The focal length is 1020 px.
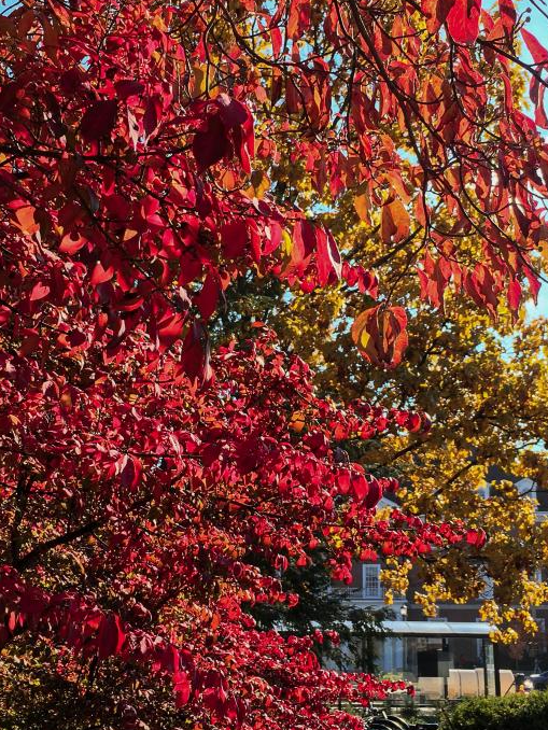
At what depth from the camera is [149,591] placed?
4.59 metres

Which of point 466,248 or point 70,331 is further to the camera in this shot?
point 466,248

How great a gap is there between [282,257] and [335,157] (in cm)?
75

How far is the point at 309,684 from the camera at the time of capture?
5397mm

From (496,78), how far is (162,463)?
2.15m

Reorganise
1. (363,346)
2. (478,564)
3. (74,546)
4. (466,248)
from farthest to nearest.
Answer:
(478,564), (466,248), (74,546), (363,346)

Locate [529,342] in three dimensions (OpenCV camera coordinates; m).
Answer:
(3.66, -0.32, 14.53)

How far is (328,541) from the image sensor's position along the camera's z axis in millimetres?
5797

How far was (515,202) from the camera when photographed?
3320 millimetres

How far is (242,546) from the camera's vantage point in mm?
4910

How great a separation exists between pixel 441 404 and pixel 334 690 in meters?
8.65

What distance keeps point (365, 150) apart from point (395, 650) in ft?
119

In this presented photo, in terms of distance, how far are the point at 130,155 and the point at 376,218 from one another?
24.2 ft

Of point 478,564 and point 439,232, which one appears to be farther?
point 478,564

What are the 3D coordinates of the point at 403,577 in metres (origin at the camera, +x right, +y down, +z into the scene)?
(1.79, 2.93, 14.17)

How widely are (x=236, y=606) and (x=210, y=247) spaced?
266 centimetres

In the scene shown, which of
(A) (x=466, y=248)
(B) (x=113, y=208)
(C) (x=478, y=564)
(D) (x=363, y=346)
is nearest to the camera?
(B) (x=113, y=208)

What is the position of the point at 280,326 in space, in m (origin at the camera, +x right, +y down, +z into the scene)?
(0.09, -0.50, 13.30)

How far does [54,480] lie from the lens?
4.48 metres

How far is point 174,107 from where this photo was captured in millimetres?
3848

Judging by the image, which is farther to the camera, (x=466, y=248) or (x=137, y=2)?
(x=466, y=248)

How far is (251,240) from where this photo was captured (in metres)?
3.02

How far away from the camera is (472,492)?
47.4 feet
